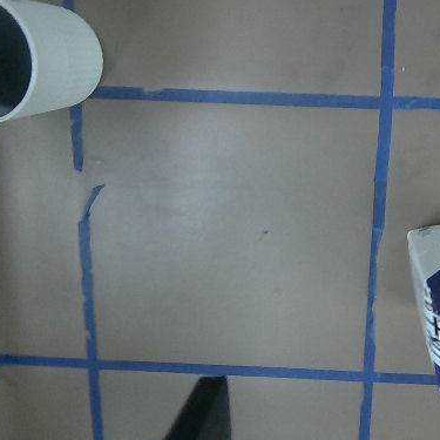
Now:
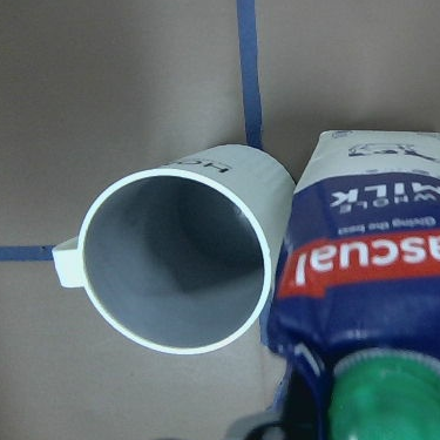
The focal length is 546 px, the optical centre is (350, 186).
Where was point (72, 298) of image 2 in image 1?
out of view
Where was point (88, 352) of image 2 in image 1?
out of view
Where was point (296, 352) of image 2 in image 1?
moved
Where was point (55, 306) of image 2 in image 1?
out of view
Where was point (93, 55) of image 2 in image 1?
out of view
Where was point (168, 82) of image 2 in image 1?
out of view
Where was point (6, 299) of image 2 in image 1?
out of view
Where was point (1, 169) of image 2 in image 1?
out of view
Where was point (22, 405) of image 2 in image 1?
out of view
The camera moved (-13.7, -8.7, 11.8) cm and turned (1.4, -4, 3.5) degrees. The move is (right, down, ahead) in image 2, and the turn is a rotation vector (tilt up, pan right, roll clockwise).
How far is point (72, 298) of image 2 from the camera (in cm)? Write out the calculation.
Same point in image 1: out of view, so can't triangulate
Depth by eye ≈ 34.2 cm
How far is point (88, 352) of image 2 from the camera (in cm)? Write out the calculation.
Same point in image 1: out of view, so can't triangulate
Depth by eye ≈ 34.9 cm
